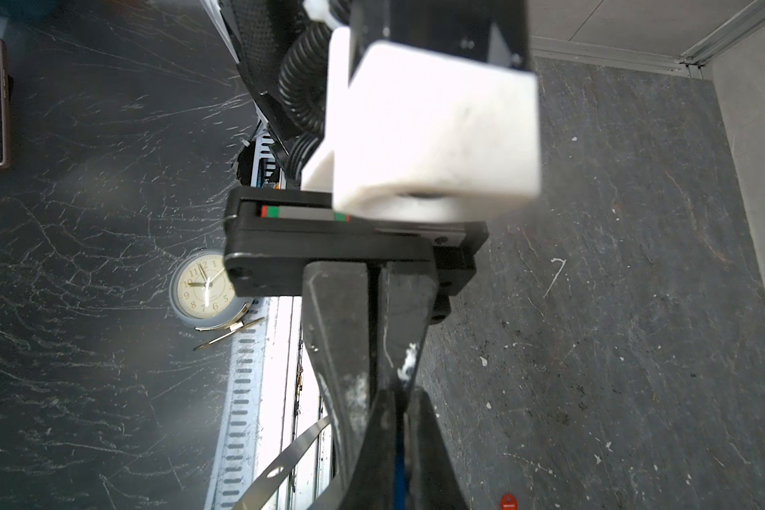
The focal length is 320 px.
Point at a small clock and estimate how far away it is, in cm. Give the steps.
Pixel: (209, 306)
Edge pixels: (183, 260), (227, 326)
Size in pixels = sqrt((227 - 183)^2 + (326 - 260)^2) = 79 px
Actual size: about 8.7 cm
Distance = focal length * actual size / size in pixels = 320 * 8.7 / 79 = 35.2 cm
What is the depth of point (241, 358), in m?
0.399
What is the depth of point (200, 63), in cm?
47.5
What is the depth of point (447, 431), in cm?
42.1
